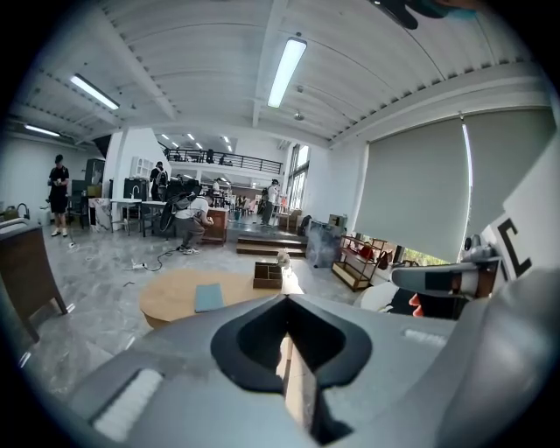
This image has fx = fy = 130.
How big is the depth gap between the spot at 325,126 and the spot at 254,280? 1.46 metres
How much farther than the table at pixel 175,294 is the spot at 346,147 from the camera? 1.78 metres
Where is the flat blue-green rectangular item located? The flat blue-green item is on the light brown tabletop.
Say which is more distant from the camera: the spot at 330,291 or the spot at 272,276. the spot at 330,291
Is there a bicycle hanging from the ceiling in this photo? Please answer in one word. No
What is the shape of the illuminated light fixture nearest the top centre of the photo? The light fixture is a long, narrow rectangle.
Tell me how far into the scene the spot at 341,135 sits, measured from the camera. 2.29 metres
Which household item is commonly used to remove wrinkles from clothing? A clothes iron
